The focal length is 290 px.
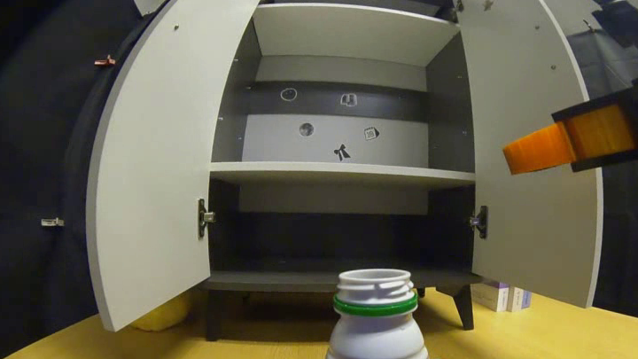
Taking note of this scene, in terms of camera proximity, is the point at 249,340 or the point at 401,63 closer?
the point at 249,340

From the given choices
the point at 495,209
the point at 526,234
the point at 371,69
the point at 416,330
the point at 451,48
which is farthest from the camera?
the point at 371,69

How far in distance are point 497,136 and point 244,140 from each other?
579 millimetres

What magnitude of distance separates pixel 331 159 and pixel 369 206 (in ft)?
0.557

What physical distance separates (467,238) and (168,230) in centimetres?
50.6

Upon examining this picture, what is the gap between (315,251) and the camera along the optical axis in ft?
2.273

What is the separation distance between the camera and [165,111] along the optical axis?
0.954ft

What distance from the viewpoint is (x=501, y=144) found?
390mm

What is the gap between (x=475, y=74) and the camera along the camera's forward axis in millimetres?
473

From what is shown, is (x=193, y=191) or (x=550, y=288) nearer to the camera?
(x=550, y=288)

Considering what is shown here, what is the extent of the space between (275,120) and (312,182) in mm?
249

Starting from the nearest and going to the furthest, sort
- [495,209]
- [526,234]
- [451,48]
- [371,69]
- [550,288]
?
[550,288]
[526,234]
[495,209]
[451,48]
[371,69]

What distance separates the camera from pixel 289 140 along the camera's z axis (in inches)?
28.96

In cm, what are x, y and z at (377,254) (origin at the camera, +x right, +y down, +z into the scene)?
(14.8, 22.0, 69.4)

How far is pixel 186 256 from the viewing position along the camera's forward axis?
1.153ft

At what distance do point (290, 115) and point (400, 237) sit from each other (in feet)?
1.544

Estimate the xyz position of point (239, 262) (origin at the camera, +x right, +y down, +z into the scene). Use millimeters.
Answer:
(-178, 195, 575)

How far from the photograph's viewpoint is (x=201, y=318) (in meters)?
0.520

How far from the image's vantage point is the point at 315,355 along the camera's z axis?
37.7 cm

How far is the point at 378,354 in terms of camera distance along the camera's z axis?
91 mm

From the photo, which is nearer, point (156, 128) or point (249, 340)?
point (156, 128)

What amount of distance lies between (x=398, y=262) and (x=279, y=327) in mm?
309

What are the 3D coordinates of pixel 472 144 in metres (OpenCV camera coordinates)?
(0.290, -0.090, 0.490)
